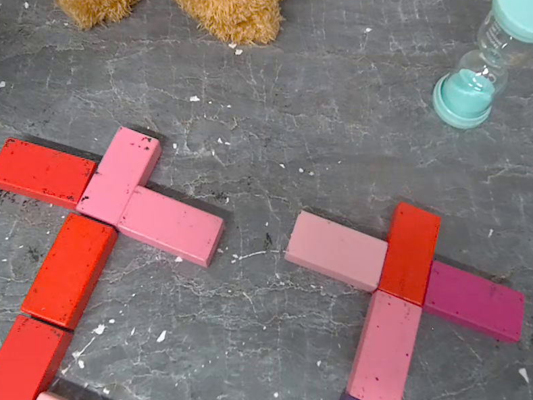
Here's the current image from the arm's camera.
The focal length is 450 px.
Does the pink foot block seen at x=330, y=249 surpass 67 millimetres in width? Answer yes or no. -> No
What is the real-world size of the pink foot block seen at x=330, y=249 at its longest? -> 6.0 centimetres
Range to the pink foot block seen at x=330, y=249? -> 28.5 centimetres
